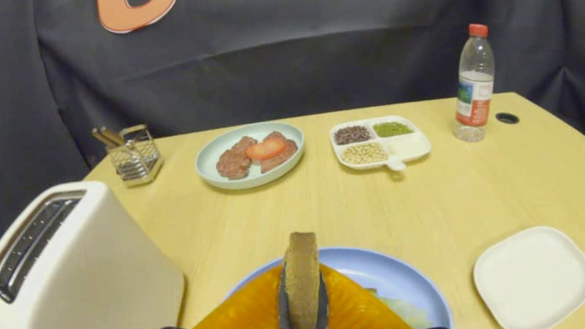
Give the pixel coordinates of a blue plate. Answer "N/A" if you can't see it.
396,279
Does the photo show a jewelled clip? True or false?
false
